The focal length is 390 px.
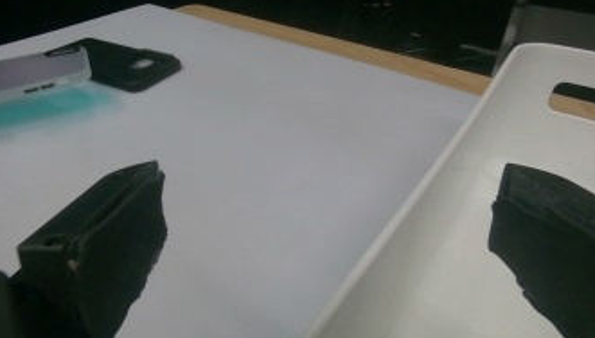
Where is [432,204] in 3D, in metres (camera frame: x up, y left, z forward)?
(-0.015, -0.057, 0.166)

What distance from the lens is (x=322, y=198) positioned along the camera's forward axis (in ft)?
0.907

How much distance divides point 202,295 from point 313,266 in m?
0.065

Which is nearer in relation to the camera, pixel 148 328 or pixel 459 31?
pixel 148 328

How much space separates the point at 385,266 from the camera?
13.4 centimetres

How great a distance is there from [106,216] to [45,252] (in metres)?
0.013

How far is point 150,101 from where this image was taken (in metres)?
0.382

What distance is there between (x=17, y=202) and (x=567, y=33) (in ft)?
5.570

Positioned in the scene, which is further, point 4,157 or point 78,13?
point 78,13

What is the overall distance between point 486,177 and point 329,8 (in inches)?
55.32

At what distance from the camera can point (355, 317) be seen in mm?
124

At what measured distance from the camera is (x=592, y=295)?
6.9 centimetres

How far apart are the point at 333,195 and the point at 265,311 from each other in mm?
101

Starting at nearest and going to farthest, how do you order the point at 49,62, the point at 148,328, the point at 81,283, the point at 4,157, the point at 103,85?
the point at 81,283, the point at 148,328, the point at 4,157, the point at 49,62, the point at 103,85

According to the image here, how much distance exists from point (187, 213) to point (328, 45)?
37.0 cm

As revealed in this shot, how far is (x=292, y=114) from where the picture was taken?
1.194ft

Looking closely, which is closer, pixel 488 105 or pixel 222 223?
pixel 488 105

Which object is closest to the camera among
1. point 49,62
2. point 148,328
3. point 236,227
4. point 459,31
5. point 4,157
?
point 148,328

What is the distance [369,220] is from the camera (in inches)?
10.26

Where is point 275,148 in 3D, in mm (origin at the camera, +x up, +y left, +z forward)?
(17, 18, 323)

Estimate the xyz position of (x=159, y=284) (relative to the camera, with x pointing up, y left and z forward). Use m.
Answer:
(-0.066, 0.079, 0.220)

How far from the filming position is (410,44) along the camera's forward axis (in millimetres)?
2039

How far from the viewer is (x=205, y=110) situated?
368 millimetres
